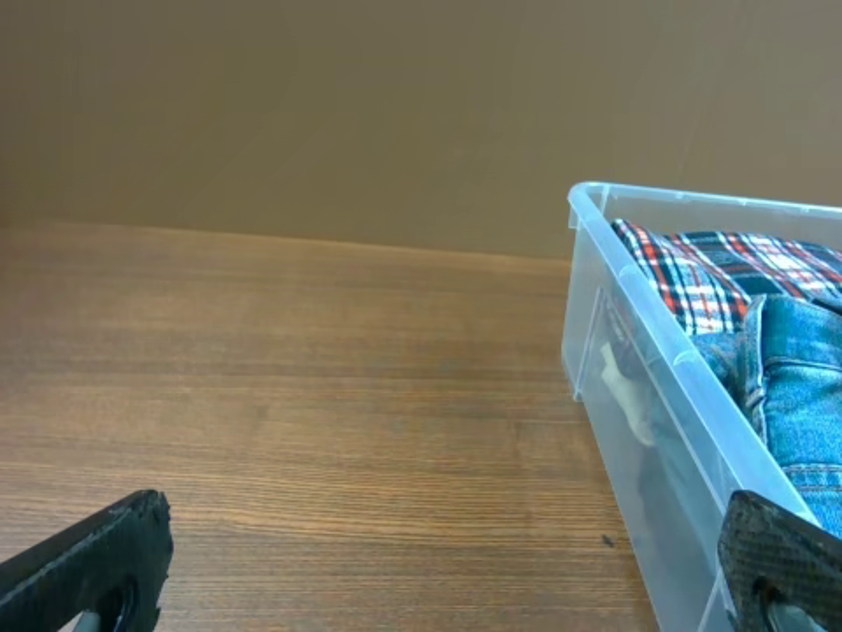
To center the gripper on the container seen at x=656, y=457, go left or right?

Right

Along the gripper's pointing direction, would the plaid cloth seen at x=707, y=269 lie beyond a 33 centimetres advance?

No

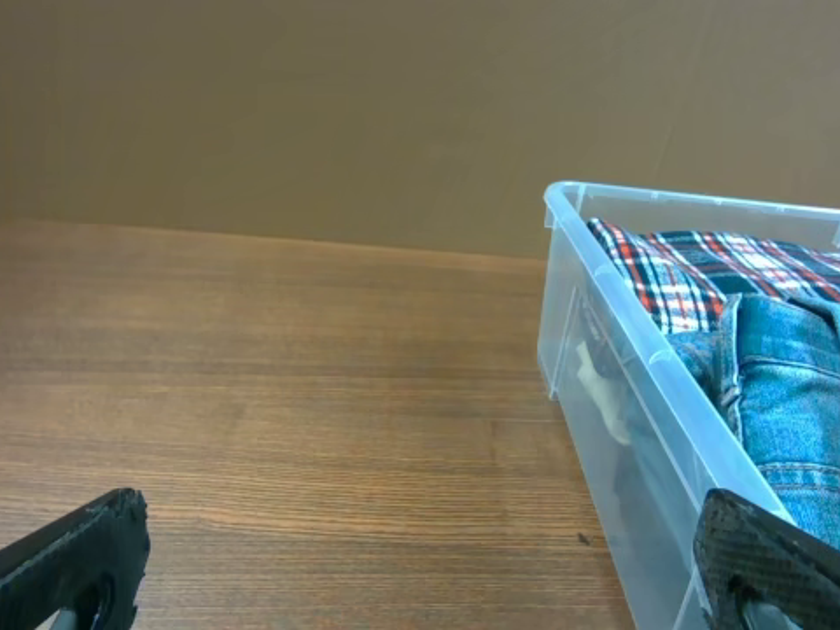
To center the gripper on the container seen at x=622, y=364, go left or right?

Right

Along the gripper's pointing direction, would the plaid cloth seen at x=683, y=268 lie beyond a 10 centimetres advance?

Yes

